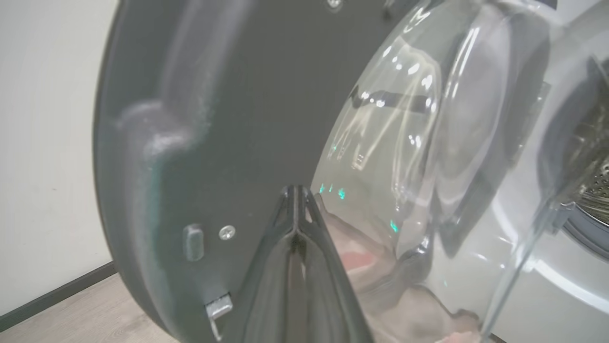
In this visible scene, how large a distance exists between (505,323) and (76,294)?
3.471 ft

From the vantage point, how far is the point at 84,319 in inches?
21.98

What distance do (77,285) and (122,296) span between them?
0.440 feet

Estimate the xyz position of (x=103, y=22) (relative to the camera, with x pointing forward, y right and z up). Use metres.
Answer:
(0.491, -0.442, 0.311)

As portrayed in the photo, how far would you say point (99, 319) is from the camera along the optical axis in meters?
0.56

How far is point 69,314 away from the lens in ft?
1.86

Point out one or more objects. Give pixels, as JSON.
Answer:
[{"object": "glass dome", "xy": [404, 143]}]

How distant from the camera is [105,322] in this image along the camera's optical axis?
558 millimetres

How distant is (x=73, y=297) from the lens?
60.6 centimetres

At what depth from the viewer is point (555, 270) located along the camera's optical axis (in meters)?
0.37

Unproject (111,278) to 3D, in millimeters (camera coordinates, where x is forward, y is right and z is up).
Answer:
(666, -571, -339)

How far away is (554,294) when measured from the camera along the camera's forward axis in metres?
0.37

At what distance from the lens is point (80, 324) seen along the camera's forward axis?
1.784 feet
